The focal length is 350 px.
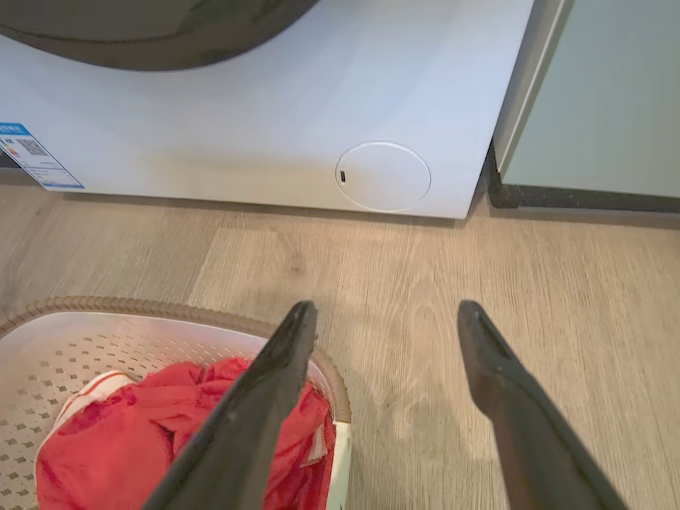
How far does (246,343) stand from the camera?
291mm

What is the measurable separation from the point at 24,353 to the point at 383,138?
0.361m

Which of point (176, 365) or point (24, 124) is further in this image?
point (24, 124)

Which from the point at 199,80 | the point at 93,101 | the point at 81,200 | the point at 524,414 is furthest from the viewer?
the point at 81,200

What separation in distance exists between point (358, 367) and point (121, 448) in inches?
8.78

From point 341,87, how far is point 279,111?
0.070 metres

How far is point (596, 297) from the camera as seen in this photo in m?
0.406

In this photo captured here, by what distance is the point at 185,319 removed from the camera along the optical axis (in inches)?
11.67

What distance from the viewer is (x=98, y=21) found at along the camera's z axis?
0.273 metres

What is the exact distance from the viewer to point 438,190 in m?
0.409

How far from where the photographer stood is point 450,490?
1.060 feet

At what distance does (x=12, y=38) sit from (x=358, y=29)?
28.3cm

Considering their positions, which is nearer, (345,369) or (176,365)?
(176,365)

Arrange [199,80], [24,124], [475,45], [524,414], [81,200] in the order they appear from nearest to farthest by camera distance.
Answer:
[524,414], [475,45], [199,80], [24,124], [81,200]

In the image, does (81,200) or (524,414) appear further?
(81,200)

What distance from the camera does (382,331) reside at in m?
0.413

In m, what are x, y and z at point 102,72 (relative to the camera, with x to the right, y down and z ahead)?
(-0.222, -0.171, 0.345)

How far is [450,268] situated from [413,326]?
0.095m

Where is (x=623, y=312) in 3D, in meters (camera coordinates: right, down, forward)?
(0.350, 0.071, 0.392)

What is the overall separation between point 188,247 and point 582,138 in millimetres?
497

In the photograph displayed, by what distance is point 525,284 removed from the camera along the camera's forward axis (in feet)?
1.393

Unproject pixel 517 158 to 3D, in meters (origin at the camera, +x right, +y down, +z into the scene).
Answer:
(0.193, -0.106, 0.362)

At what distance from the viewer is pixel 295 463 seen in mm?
299
